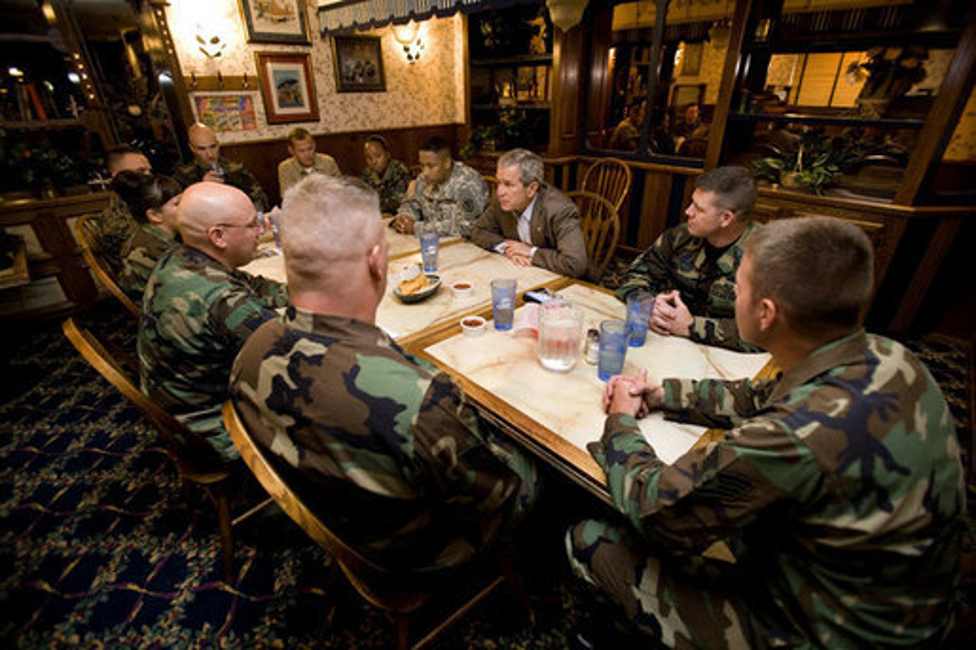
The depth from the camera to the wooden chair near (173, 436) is 1.47 m.
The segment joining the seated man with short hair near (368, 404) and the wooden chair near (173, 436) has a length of 0.87 m.
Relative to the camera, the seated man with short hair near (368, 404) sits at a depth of 0.95 m.
